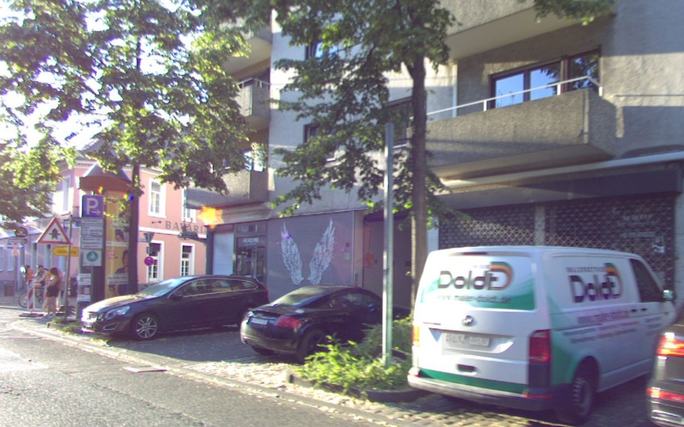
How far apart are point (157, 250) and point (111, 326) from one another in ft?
86.8

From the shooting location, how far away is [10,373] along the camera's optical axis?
29.6ft

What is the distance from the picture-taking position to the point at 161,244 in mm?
38263

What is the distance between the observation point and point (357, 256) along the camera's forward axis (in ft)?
55.8

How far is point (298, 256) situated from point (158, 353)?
26.5 feet

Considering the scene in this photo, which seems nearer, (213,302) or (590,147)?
(590,147)

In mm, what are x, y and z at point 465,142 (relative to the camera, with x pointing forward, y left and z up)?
(12431, -2815, 1562)

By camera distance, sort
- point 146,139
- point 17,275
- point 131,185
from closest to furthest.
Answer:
point 146,139, point 131,185, point 17,275

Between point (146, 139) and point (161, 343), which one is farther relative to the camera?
point (146, 139)

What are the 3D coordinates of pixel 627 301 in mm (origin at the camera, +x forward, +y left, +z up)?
(6298, -3463, -1027)

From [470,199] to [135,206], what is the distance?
9.50m

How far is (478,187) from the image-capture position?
13712mm

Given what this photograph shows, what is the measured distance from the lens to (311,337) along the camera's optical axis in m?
9.50

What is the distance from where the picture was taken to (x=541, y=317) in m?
5.13

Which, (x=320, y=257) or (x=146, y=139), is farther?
(x=320, y=257)

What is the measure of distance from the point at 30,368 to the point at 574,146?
34.8ft

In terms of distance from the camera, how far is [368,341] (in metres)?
8.42

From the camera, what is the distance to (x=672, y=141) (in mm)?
10427

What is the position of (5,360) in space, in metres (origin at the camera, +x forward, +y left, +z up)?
(10.37, 5.97, -2.59)

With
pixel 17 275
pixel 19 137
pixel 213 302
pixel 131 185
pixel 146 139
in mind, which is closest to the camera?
pixel 213 302

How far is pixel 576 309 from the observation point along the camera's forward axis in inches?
212

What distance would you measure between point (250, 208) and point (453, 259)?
15.6 m

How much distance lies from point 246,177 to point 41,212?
868 inches
